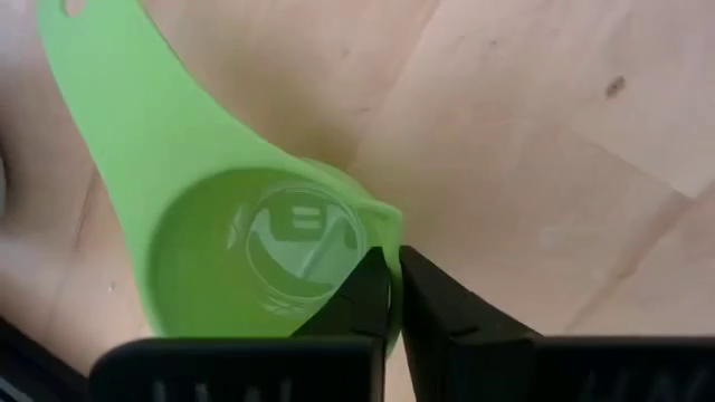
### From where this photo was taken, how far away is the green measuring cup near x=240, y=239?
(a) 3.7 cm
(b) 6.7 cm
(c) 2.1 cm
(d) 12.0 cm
(d)

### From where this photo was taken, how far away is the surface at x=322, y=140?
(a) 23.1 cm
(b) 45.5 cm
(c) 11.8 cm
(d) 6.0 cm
(c)

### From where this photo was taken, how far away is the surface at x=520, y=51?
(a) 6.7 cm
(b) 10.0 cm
(b)

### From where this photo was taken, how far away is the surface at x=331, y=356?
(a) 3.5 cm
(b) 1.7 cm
(a)

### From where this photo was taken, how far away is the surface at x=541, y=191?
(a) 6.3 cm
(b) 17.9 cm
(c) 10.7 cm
(c)

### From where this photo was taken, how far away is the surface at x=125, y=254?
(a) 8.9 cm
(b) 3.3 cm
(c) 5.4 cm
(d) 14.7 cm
(d)

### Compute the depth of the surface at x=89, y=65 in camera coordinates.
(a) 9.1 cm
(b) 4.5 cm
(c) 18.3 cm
(a)

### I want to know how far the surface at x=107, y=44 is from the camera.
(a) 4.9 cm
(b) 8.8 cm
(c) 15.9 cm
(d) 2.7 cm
(b)

